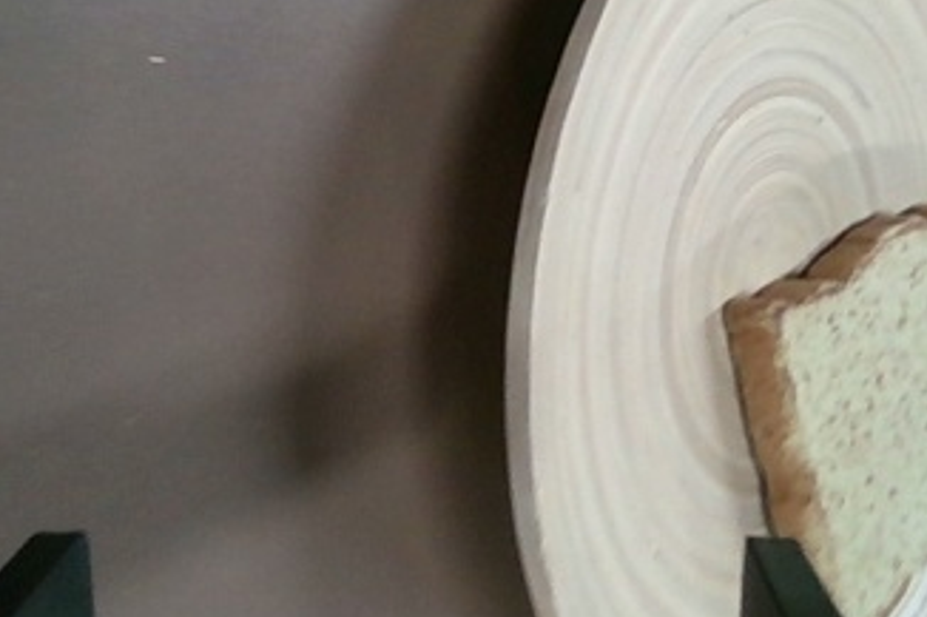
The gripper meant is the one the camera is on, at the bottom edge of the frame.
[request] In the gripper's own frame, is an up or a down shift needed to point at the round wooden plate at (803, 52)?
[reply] up
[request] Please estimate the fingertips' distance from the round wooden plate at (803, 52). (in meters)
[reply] 0.24
